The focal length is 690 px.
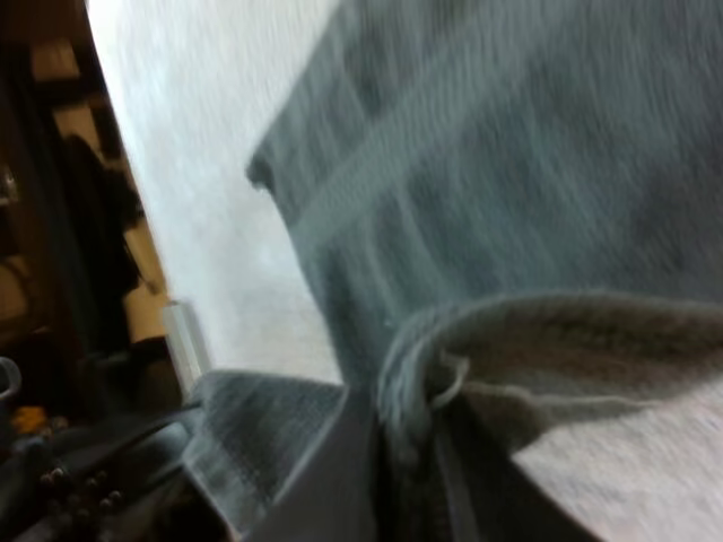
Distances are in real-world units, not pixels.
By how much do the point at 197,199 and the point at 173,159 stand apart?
0.043 metres

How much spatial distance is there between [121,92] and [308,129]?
348mm

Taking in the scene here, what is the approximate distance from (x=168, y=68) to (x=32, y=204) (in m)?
0.886

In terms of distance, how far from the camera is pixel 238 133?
0.402 meters

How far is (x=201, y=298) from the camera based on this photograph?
0.573 metres

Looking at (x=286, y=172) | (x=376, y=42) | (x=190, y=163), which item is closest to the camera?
(x=376, y=42)

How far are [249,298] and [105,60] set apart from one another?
0.923 feet

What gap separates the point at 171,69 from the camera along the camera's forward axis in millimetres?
468

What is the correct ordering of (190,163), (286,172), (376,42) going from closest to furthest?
(376,42) → (286,172) → (190,163)

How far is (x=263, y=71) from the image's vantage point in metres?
0.352

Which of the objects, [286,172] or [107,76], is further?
[107,76]

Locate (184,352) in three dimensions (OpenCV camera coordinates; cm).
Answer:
(-17.2, 6.6, 64.1)

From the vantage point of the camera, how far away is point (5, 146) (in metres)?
1.201

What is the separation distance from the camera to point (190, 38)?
1.394 ft

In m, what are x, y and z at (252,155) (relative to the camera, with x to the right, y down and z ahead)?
(-0.064, -0.070, 0.379)

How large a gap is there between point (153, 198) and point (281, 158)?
0.298 m

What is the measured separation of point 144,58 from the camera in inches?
20.39

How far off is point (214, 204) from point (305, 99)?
18.5cm

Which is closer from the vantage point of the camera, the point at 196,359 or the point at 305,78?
the point at 305,78

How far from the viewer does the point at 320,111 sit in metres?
0.304

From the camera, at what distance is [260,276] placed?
44.2 cm

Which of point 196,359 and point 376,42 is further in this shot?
point 196,359

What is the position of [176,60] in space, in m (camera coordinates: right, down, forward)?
(-0.126, -0.145, 0.454)
